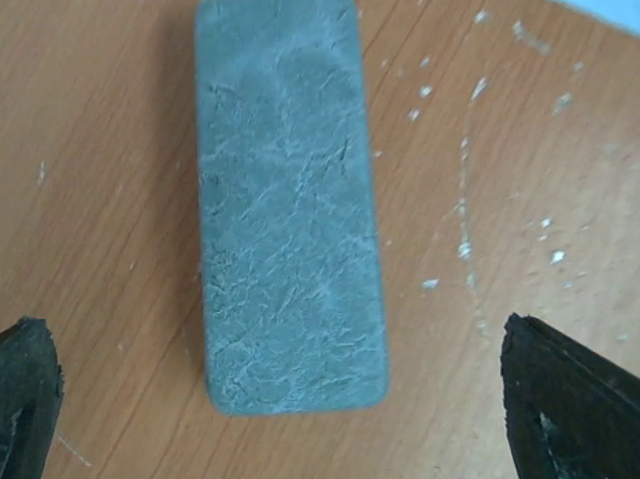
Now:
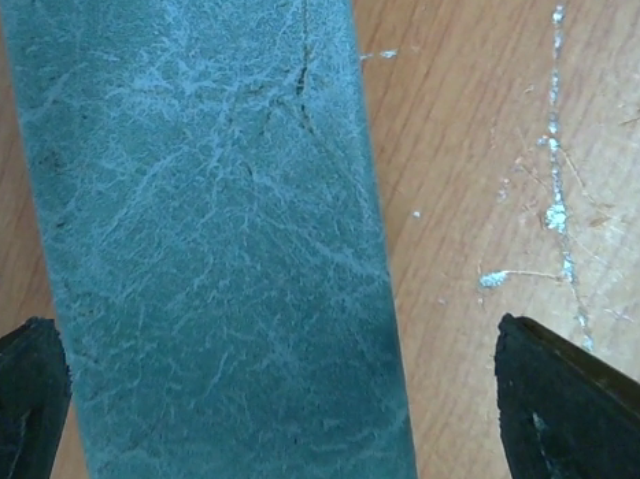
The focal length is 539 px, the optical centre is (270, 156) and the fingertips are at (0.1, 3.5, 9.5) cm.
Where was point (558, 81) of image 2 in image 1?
[464, 176]
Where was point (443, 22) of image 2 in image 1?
[406, 141]
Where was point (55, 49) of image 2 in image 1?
[224, 127]
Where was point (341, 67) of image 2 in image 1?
[361, 150]
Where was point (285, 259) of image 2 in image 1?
[329, 239]
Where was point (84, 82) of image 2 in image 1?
[237, 144]
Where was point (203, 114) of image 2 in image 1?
[295, 165]
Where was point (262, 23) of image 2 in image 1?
[327, 126]
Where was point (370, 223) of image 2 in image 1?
[371, 224]
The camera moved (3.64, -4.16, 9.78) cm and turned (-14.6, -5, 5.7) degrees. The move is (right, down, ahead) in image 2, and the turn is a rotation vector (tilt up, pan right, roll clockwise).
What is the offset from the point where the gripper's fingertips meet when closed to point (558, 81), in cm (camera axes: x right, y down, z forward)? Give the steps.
In image 1: (464, 176)
Lens distortion: small
Corrected for the turn = (464, 176) rotated by (14.6, 5, -5.7) degrees = (520, 12)
Disparity in y = 12 − 81 = -69 px
Pixels from centre = 12 − 156 = -144 px
Depth = (focal length × move down − pixels from centre × move ahead) / disparity = (539 × (-4.16) − (-144) × 9.78) / (-69) = (-2242.24 − (-1408.32)) / (-69) = -833.92 / (-69) = 12.1 cm
Right of the camera = (x − centre x) × depth / focal length = (558 − 270) × 12.1 / 539 = 6.5 cm
Down from the camera = (y − centre y) × depth / focal length = (81 − 156) × 12.1 / 539 = -1.7 cm
From the fingertips = (right, down, depth) − fingertips = (6.5, -1.7, 12.1) − (0.1, 3.5, 9.5) = (6.4, -5.2, 2.6) cm
Between the fingers? no
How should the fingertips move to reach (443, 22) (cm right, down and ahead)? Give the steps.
In image 1: (406, 141)
Lens distortion: small
Corrected for the turn = (406, 141) rotated by (14.6, 5, -5.7) degrees = (455, -20)
Disparity in y = -20 − 22 = -42 px
Pixels from centre = -20 − 156 = -176 px
Depth = (focal length × move down − pixels from centre × move ahead) / disparity = (539 × (-4.16) − (-176) × 9.78) / (-42) = (-2242.24 − (-1721.28)) / (-42) = -520.96 / (-42) = 12.4 cm
Right of the camera = (x − centre x) × depth / focal length = (443 − 270) × 12.4 / 539 = 4.0 cm
Down from the camera = (y − centre y) × depth / focal length = (22 − 156) × 12.4 / 539 = -3.1 cm
From the fingertips = (right, down, depth) − fingertips = (4.0, -3.1, 12.4) − (0.1, 3.5, 9.5) = (3.9, -6.6, 2.9) cm
Between the fingers? no
